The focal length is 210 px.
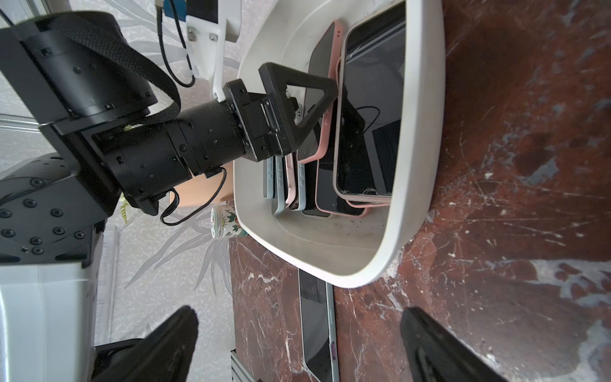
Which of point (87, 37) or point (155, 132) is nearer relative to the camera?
point (87, 37)

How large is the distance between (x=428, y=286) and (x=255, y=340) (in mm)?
501

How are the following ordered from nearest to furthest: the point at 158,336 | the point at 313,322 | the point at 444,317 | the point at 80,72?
the point at 158,336 < the point at 80,72 < the point at 444,317 < the point at 313,322

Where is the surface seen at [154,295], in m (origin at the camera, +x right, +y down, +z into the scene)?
(-0.458, 0.309, 0.686)

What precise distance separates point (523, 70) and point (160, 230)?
2.898ft

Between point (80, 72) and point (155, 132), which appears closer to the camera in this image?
point (80, 72)

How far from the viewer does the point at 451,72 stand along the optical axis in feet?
0.561

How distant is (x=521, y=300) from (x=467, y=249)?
0.125 ft

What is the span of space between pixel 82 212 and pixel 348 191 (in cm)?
20.9

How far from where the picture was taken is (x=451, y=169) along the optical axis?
0.561ft

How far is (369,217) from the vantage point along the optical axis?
0.777ft

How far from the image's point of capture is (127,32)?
46.2cm

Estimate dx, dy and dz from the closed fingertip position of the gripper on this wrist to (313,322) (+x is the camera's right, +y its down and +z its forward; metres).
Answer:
(0.021, 0.126, 0.217)

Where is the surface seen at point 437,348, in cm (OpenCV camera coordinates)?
(4.7, 4.9, 7.3)

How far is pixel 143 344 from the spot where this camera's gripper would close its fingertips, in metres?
0.057

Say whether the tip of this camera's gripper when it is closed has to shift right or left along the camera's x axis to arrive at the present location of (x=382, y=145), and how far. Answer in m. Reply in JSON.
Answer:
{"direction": "right", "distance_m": 0.070}

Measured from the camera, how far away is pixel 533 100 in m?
0.133

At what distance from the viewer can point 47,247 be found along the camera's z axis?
0.516ft

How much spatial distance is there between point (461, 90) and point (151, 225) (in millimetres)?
859

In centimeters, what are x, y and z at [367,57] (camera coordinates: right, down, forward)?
(6.2, -11.2, 19.2)

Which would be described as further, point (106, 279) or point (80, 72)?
point (106, 279)

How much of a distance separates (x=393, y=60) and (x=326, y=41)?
4.55 inches

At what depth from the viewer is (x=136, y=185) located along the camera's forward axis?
0.179 m

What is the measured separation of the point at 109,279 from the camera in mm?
639

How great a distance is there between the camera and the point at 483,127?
154 mm

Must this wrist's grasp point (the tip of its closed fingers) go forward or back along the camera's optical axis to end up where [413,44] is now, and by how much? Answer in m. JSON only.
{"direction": "forward", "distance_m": 0.020}

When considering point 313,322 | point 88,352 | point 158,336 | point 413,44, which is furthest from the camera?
point 313,322
